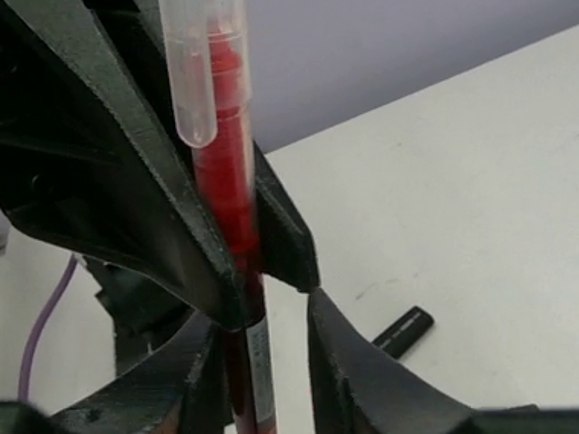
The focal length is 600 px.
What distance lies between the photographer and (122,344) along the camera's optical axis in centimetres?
58.9

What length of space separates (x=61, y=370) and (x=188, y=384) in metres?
0.56

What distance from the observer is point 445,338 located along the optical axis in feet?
1.64

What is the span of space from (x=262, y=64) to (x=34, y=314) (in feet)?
1.28

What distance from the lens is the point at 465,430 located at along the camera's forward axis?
0.120 ft

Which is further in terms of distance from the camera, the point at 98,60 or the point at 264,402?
the point at 264,402

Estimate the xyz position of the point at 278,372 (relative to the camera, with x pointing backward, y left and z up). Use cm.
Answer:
(-52.3, 1.0, -13.5)

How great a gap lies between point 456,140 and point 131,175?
598 mm

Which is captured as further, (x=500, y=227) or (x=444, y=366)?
(x=500, y=227)

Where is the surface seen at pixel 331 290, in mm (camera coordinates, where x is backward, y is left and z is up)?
(-570, -39, -69)

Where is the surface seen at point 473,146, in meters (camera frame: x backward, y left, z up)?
(-0.650, -0.198, 0.076)

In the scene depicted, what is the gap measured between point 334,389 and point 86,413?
3.5 centimetres

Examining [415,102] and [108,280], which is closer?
[108,280]

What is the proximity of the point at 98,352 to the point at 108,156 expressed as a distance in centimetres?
52.4

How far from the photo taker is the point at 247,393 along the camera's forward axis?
0.415ft

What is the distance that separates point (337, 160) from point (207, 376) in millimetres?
613

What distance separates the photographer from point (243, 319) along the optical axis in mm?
105

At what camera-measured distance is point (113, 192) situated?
12.1 cm

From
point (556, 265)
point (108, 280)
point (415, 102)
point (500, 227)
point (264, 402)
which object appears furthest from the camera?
point (415, 102)

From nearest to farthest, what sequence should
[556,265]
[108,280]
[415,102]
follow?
1. [108,280]
2. [556,265]
3. [415,102]

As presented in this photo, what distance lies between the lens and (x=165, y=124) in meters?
0.12

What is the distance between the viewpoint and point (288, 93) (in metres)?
0.76

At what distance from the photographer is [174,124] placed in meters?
0.11
